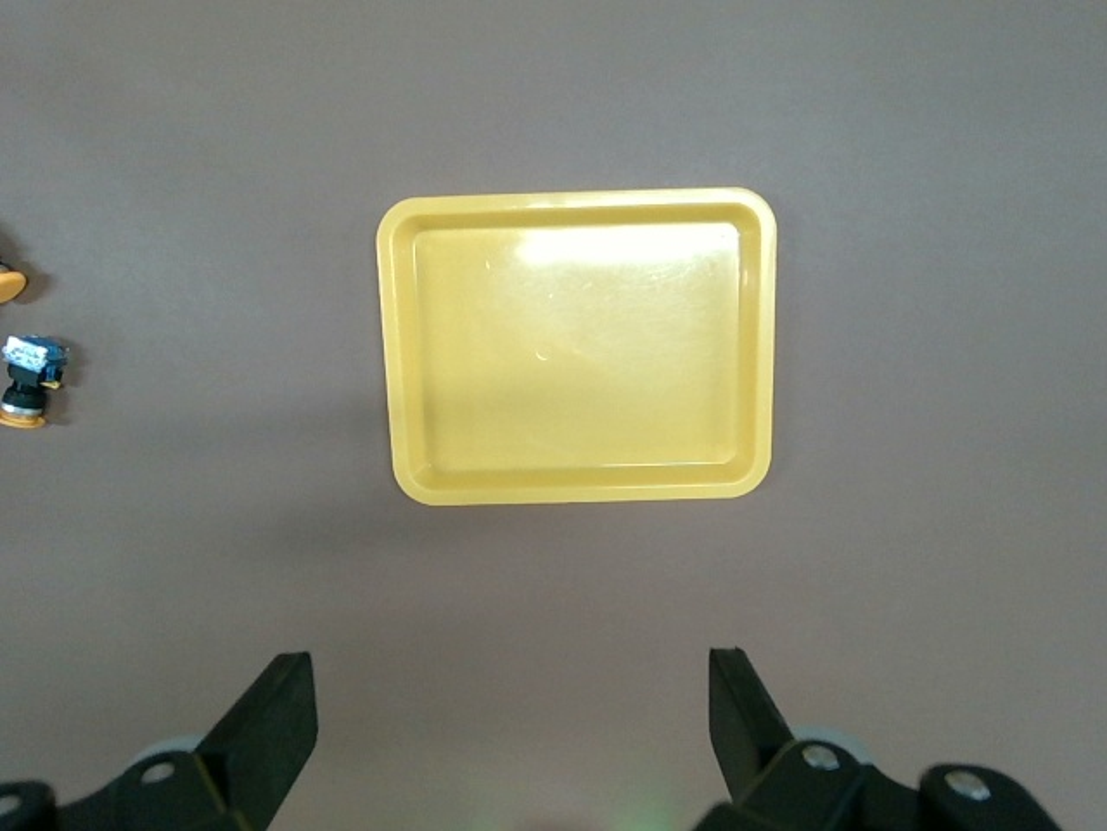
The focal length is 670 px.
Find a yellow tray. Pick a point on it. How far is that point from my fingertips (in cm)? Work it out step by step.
Where the fingertips would meet: at (513, 662), depth ≈ 16.4 cm
Yellow tray: at (578, 338), depth ≈ 59.4 cm
Forward = object depth − fingertip depth = 59.4 − 16.4 = 43.0 cm
Right of the fingertips ≈ 2.9 cm
Down from the fingertips ≈ -13.0 cm
Straight-line distance = √(forward² + right² + down²) = √(43.0² + 2.9² + (-13.0)²) = 45.0 cm
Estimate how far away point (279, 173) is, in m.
0.571
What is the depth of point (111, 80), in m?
0.559
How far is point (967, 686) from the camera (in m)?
0.646
